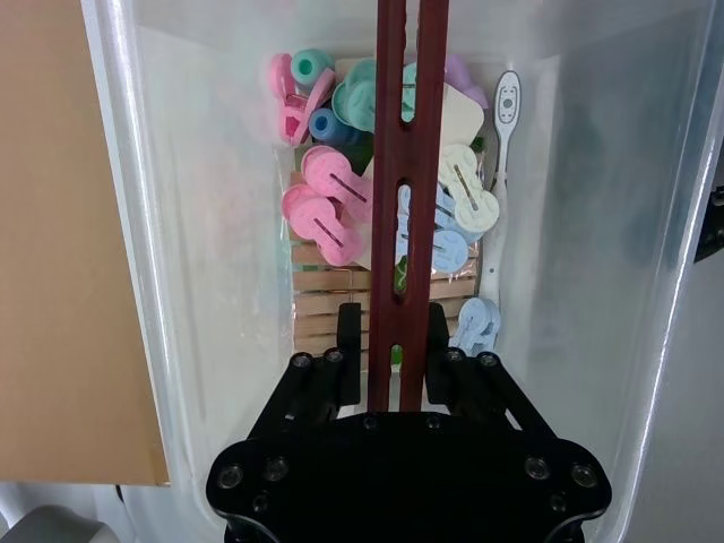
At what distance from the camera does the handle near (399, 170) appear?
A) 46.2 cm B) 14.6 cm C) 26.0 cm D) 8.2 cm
B
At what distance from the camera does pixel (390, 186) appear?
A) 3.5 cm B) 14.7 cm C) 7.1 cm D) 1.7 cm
B
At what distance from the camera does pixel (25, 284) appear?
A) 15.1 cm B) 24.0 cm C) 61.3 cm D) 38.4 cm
D
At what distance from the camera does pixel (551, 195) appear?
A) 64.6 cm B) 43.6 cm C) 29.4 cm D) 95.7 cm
C
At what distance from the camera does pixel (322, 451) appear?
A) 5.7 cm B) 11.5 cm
B
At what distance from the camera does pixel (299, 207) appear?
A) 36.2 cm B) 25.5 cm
B
